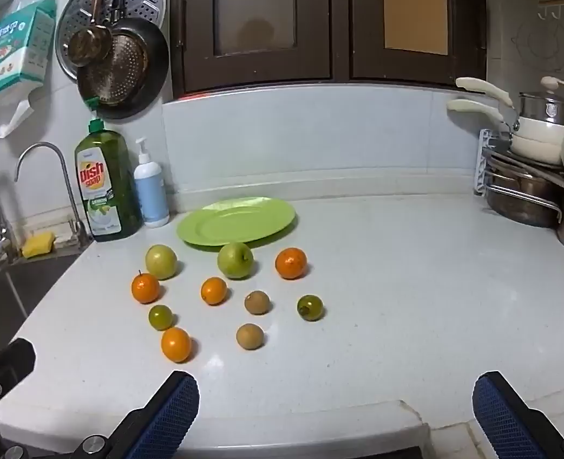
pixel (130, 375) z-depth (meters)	0.298
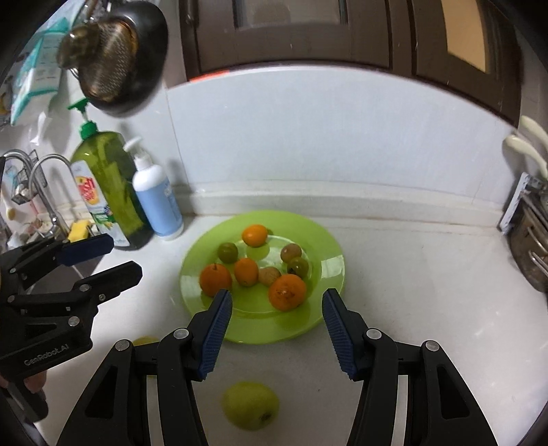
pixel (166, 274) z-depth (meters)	0.289
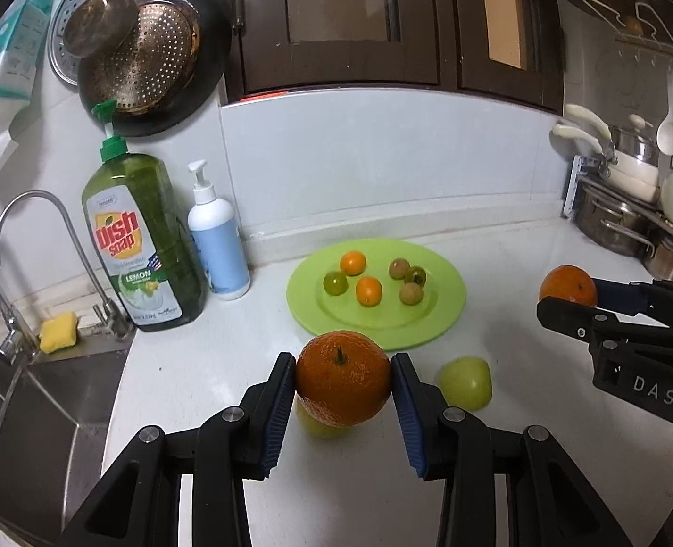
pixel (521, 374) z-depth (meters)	0.237
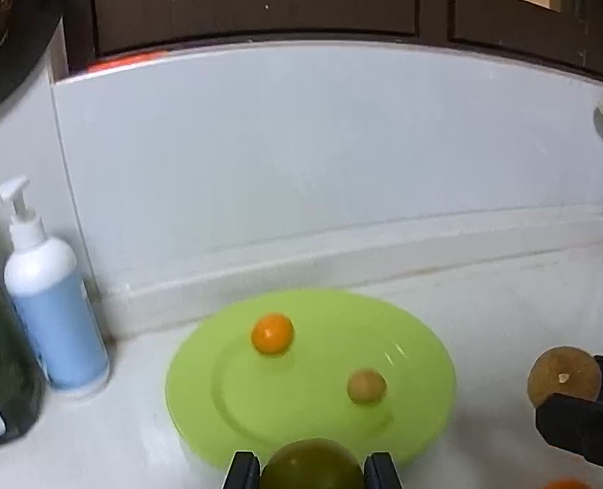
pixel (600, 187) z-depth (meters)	0.567
